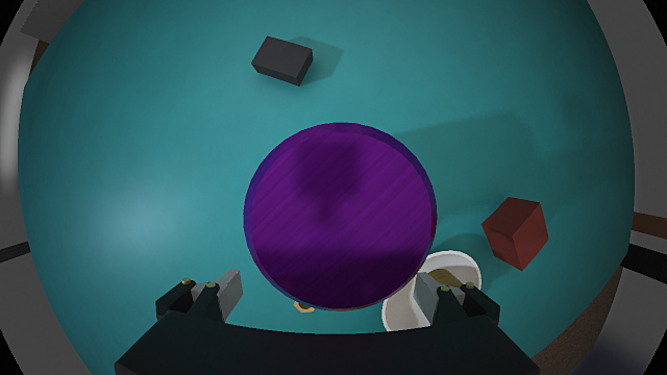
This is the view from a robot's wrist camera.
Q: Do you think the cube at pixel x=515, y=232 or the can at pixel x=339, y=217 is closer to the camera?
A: The nearer one is the can.
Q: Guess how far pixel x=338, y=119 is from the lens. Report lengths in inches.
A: 7.2in, roughly.
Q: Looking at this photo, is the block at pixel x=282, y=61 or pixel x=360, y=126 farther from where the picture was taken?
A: The more distant is the block at pixel x=282, y=61.
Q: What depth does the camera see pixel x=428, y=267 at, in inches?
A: The depth is 7.6in.
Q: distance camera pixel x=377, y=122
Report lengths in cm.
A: 18.5cm.
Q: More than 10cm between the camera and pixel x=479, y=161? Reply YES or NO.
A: YES
